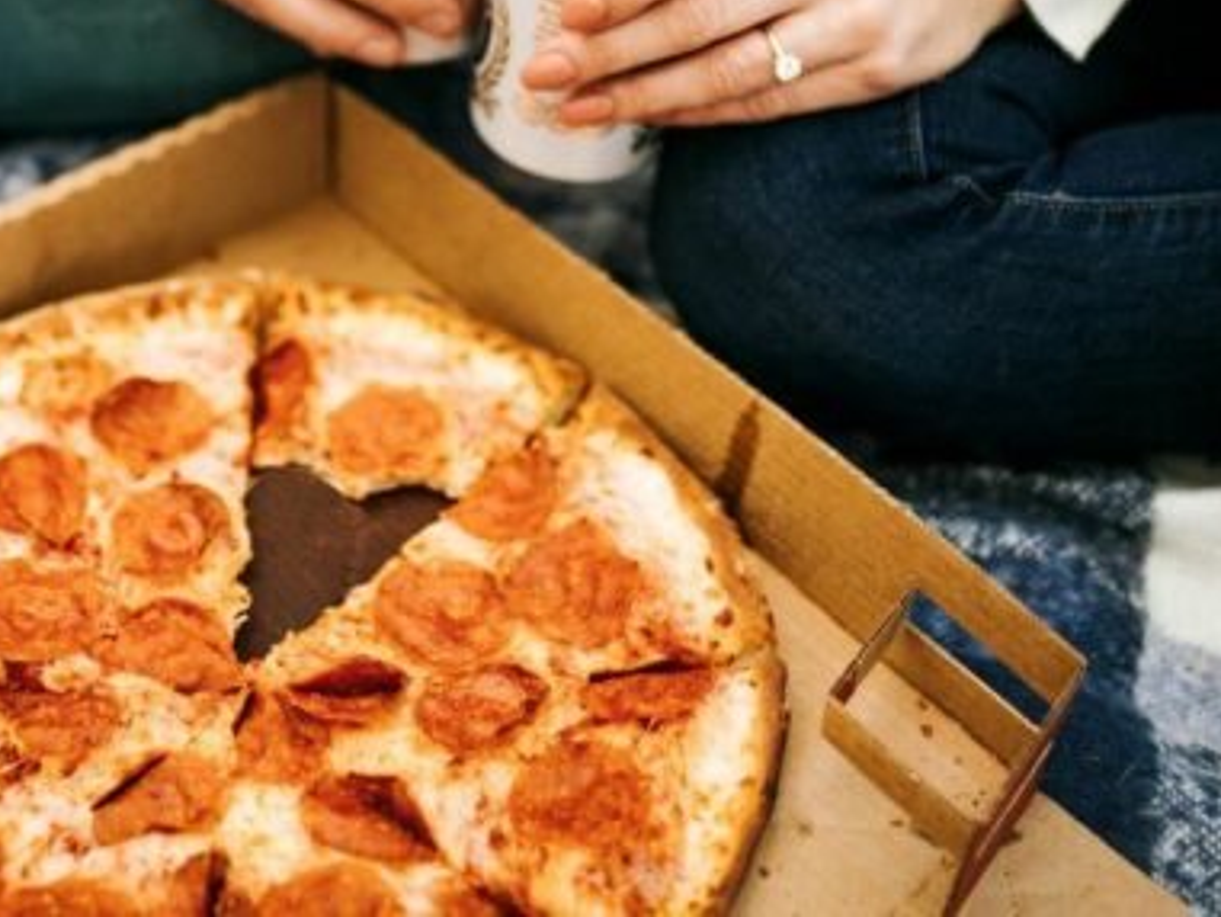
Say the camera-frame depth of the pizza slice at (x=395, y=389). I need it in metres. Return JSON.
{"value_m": 0.826}

